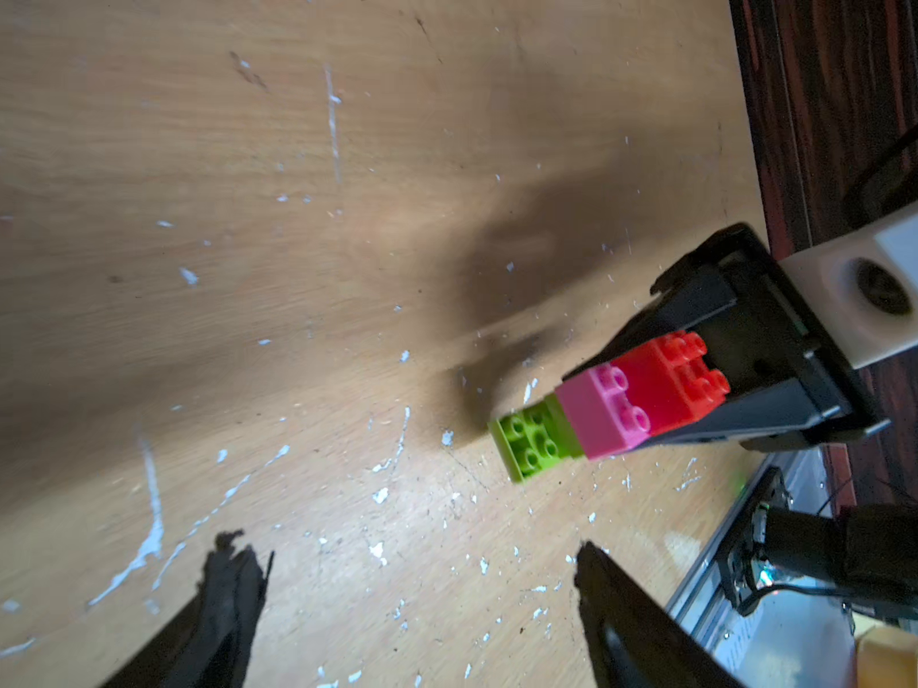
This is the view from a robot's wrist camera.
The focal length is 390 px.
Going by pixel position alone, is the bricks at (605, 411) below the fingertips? no
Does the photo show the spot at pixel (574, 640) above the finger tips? no
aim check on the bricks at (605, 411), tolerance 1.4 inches no
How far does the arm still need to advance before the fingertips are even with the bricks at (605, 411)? 0.076 metres
